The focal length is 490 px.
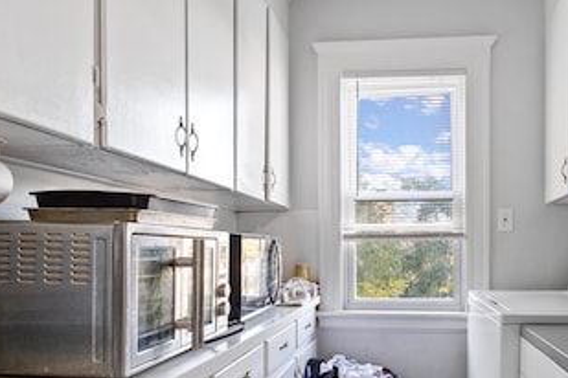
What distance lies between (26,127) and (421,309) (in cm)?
234

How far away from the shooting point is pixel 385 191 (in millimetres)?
2923

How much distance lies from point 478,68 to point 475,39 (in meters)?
0.16

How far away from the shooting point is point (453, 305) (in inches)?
109

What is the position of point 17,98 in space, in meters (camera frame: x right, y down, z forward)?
(-0.48, -0.16, 0.97)

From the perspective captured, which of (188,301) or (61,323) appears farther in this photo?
(188,301)

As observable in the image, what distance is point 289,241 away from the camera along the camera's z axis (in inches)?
117

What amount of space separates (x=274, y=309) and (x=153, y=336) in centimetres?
117

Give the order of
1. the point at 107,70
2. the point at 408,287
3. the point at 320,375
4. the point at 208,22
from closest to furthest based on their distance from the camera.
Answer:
the point at 107,70 → the point at 208,22 → the point at 320,375 → the point at 408,287

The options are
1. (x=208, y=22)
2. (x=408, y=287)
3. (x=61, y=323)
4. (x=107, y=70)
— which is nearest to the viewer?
(x=61, y=323)

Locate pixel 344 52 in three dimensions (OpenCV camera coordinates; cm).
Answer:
(37, -78, 298)

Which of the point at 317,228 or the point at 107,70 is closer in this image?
the point at 107,70

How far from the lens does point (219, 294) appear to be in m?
1.52

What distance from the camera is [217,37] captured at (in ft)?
6.36

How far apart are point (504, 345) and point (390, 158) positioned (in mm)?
1414

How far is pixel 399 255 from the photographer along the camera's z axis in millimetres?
2876

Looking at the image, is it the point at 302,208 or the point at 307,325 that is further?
the point at 302,208

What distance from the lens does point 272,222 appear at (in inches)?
118

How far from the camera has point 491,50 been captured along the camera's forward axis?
2842 mm

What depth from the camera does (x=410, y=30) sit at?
294 centimetres

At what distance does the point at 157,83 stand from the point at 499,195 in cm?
207

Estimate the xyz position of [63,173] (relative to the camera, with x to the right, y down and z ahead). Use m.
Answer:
(-0.68, -0.04, 1.64)

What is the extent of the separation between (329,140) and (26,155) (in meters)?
1.88
